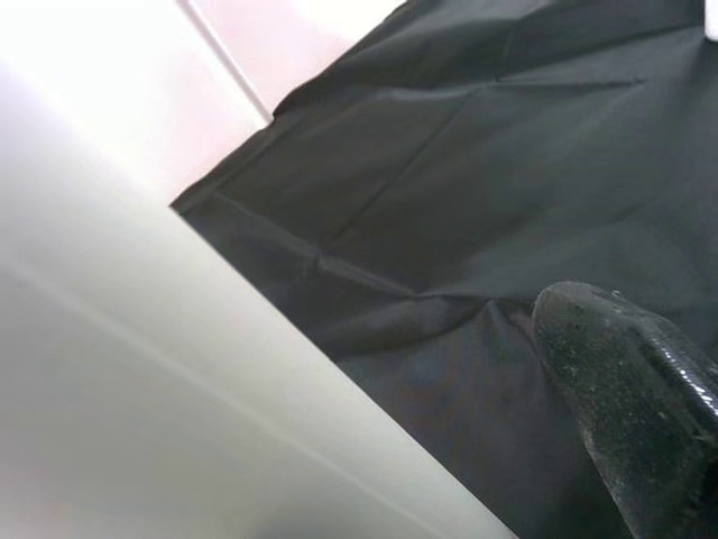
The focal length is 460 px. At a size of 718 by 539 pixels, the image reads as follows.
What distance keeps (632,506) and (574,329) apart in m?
0.029

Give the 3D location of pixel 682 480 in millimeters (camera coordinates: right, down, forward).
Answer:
(42, 28, 61)

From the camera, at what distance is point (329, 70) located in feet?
2.176

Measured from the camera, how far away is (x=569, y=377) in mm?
87

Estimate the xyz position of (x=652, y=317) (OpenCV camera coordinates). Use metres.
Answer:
(0.045, 0.008, 0.072)

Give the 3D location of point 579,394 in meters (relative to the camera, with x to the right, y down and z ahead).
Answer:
(0.039, 0.023, 0.083)

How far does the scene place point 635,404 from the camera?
0.226 feet

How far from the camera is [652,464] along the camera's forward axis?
0.216 feet

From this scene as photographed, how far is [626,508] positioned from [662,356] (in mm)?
26

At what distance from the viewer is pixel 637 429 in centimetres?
6.8

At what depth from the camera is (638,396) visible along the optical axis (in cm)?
6.8

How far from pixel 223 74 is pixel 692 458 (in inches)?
26.75

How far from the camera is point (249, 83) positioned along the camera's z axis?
2.129 feet

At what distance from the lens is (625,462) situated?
0.232 ft

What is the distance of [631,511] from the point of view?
7.1 centimetres
